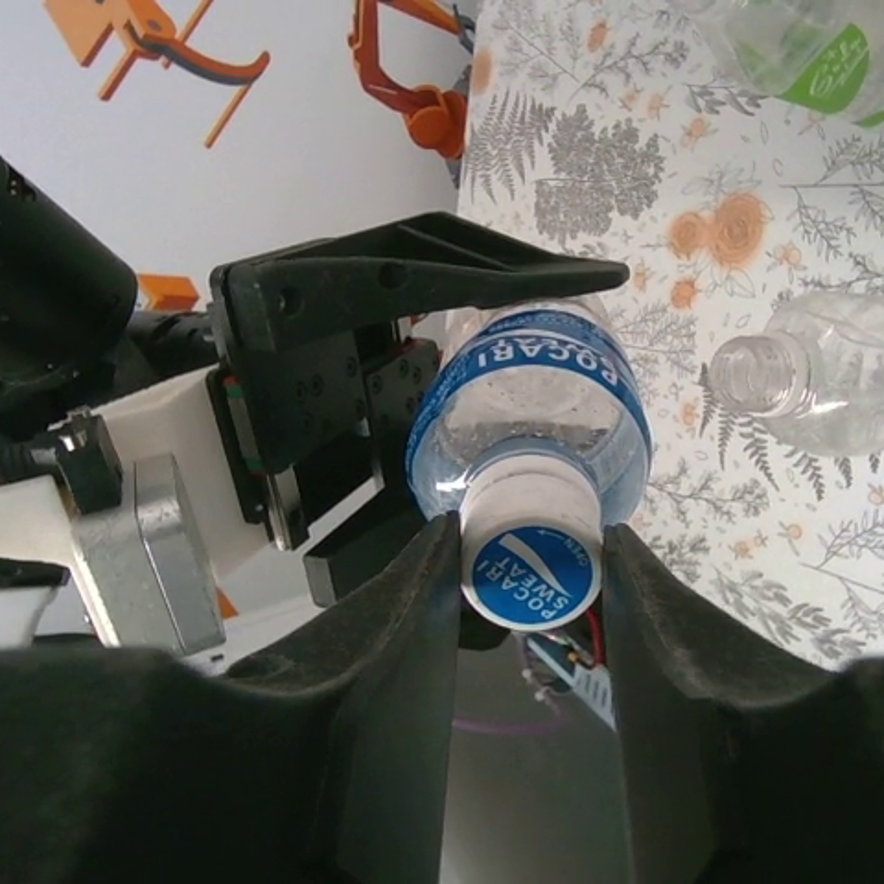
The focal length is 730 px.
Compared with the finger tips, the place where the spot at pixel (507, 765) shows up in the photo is lower.
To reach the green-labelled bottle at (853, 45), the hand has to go right.
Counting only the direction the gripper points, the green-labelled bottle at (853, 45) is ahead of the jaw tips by 22.9cm.
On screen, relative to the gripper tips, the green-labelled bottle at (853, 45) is higher.
